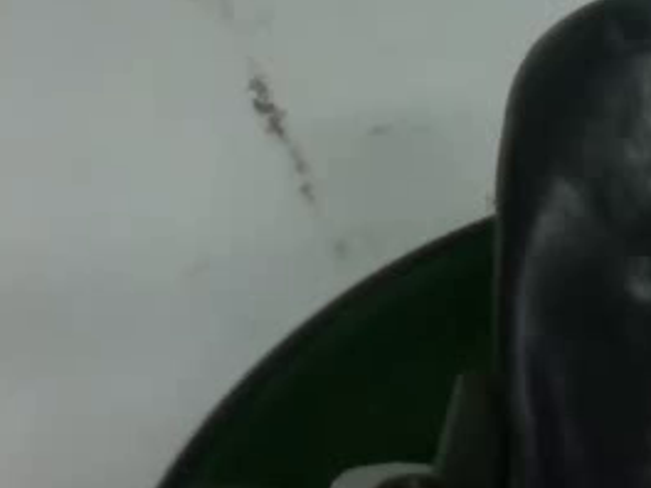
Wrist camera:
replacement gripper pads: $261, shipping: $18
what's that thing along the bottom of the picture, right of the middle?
it's a dark green thing with a curved edge, maybe a plate or bowl.
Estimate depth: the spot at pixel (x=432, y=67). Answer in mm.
344 mm
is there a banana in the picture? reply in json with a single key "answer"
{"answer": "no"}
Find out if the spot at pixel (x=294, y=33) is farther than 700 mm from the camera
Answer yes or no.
No
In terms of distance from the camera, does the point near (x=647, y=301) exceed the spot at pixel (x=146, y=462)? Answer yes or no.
No
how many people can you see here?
none at all
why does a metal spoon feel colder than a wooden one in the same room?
metal conducts heat away from your hand faster than wood does.
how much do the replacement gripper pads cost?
$261
